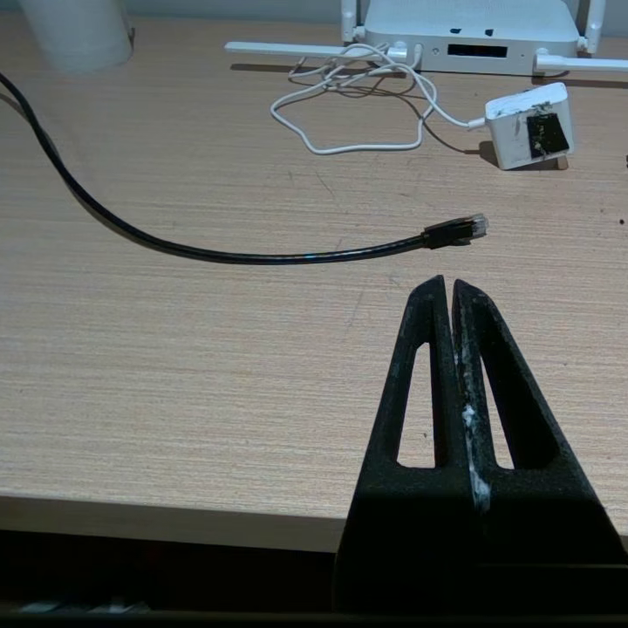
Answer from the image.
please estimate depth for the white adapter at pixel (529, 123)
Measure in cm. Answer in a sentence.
The white adapter at pixel (529, 123) appears at a camera distance of 42.2 centimeters.
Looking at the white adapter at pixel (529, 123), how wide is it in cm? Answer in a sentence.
A gripper closing on the white adapter at pixel (529, 123) needs an opening of about 5.9 centimeters.
